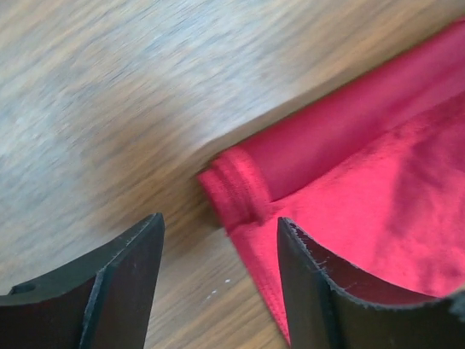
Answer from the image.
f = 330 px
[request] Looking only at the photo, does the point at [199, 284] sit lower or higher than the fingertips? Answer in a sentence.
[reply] The point at [199, 284] is lower in the photo.
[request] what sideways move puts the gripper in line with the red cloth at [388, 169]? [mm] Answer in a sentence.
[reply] The left/right displacement of the red cloth relative to the tool tip is 103mm right.
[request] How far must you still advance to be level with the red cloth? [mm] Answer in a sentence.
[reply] Only counting the approach direction, the red cloth is forward of the fingertip plane by 57mm.
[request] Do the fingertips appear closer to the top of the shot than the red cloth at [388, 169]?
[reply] No.
